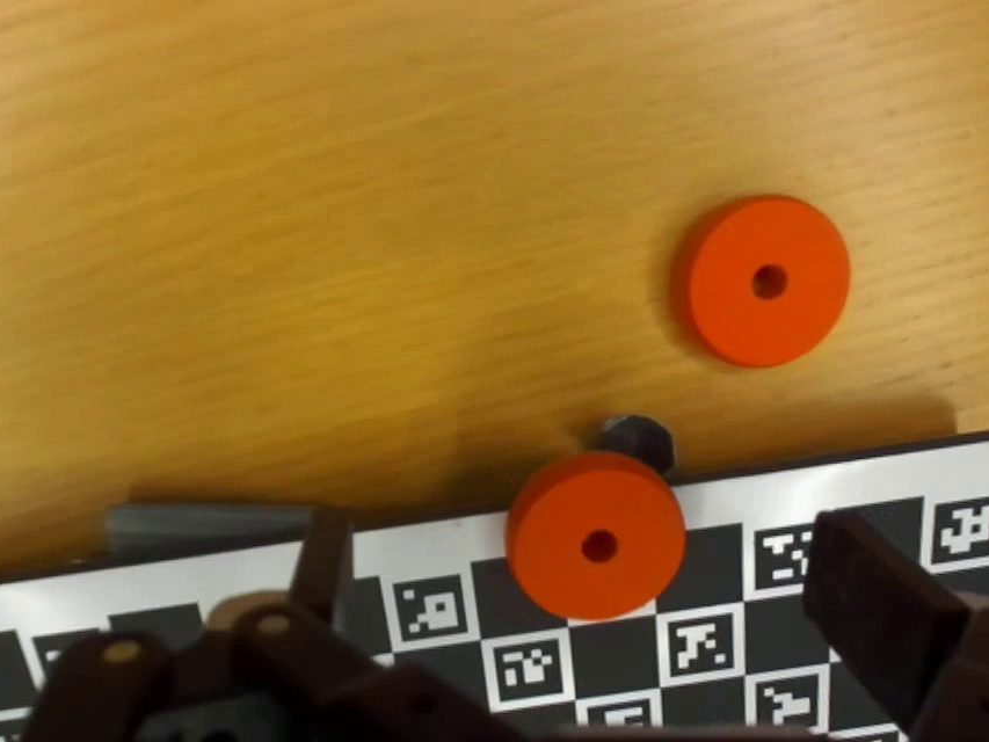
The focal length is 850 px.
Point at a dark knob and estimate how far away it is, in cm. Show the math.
Location: (640, 437)
Endpoints: (602, 425), (675, 454)
Size in the image = √((675 - 602)² + (454 - 425)²) = 79 px
Actual size ≈ 1.8 cm
Depth = focal length × actual size / size in the image = 850 × 1.8 / 79 = 19.4 cm
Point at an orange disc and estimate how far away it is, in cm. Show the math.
Location: (594, 511)
Endpoints: (513, 577), (675, 496)
Size in the image = √((675 - 513)² + (577 - 496)²) = 181 px
Actual size ≈ 3.7 cm
Depth = focal length × actual size / size in the image = 850 × 3.7 / 181 = 17.4 cm
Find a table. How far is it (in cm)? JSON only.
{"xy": [27, 291], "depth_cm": 18.7}
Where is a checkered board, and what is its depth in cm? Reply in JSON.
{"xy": [49, 597], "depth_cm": 18.4}
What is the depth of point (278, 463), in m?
0.20
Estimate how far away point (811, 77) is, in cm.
18.3
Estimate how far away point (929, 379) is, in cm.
20.2
